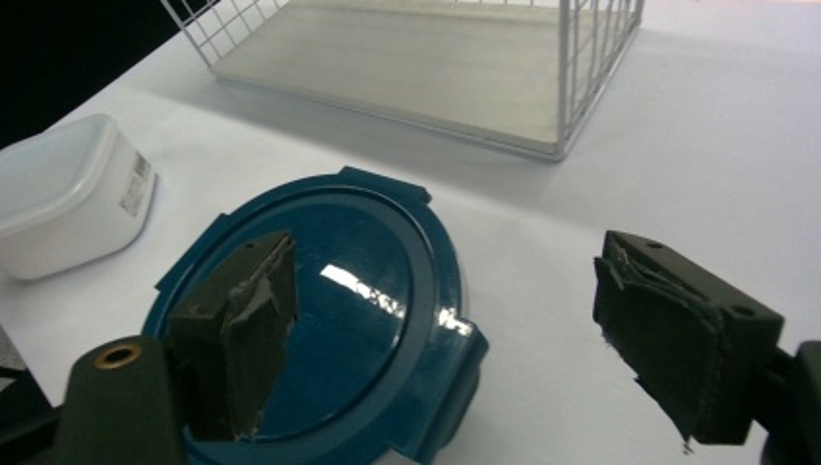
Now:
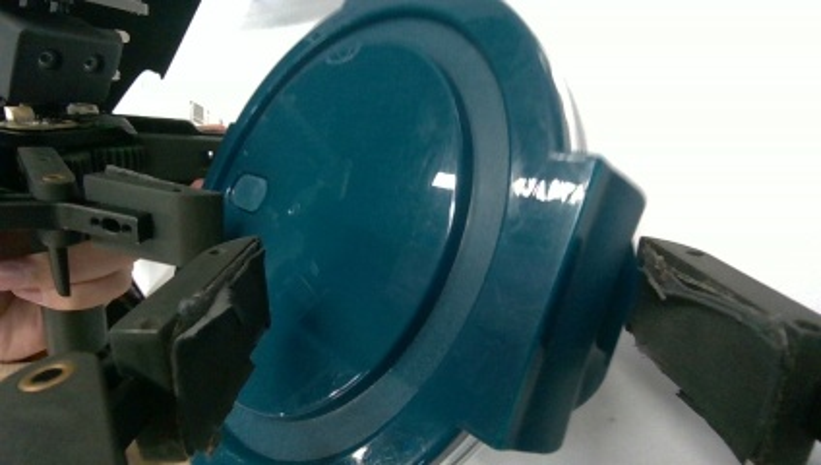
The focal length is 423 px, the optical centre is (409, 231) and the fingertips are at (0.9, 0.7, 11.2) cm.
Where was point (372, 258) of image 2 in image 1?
[340, 347]
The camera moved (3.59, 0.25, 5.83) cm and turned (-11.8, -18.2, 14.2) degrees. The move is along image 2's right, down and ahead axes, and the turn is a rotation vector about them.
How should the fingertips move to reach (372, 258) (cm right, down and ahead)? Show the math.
In image 1: (340, 347)
Lens distortion: small
Corrected for the turn = (340, 347) rotated by (11.8, 18.2, -14.2) degrees = (494, 254)
Shift in x = 494 − 372 = 122 px
Pixels from centre = 494 − 409 = 85 px
Depth = (focal length × move right − pixels from centre × move ahead) / shift = (423 × 3.59 − 85 × 5.83) / 122 = (1518.57 − 495.55) / 122 = 1023.02 / 122 = 8.4 cm
Right of the camera = (x − centre x) × depth / focal length = (372 − 409) × 8.4 / 423 = -0.7 cm
Down from the camera = (y − centre y) × depth / focal length = (258 − 231) × 8.4 / 423 = 0.5 cm
Offset = (right, down, depth) − fingertips = (-0.7, 0.5, 8.4) − (0.9, 0.7, 11.2) = (-1.6, -0.2, -2.8) cm
Would the fingertips close on that exact spot? maybe
